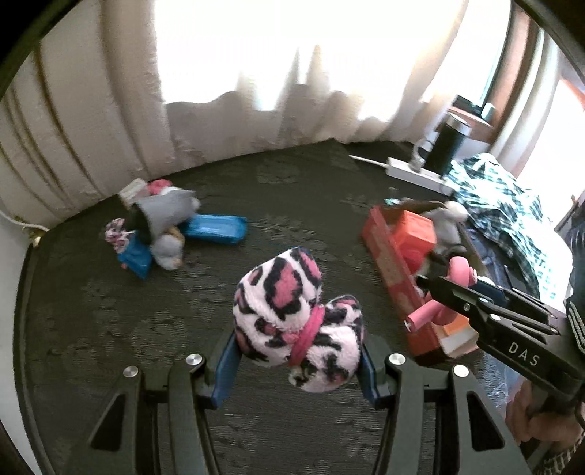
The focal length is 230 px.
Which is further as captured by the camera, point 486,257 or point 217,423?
point 486,257

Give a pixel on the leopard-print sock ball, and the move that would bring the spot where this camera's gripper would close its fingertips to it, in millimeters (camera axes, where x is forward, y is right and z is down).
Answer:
(293,314), offset (-46, -1, -13)

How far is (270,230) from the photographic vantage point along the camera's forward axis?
0.340m

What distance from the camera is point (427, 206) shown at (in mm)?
345

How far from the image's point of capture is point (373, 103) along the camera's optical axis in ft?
1.237

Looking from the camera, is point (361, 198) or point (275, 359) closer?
point (275, 359)

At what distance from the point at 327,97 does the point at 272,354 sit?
48.7 cm

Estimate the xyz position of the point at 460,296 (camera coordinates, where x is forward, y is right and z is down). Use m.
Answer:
(0.120, 0.111, 0.027)

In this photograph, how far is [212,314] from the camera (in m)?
0.261

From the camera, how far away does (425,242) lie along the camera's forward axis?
0.956ft

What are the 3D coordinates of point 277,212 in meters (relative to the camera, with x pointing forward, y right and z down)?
(0.360, -0.030, -0.073)

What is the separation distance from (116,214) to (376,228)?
0.466 meters

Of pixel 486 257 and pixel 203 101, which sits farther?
pixel 486 257

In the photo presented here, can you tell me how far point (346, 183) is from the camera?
0.416 meters

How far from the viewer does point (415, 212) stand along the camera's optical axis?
347 millimetres

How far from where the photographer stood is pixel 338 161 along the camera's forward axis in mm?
444

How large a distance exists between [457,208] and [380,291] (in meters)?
0.294

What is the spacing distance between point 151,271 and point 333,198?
0.324 metres
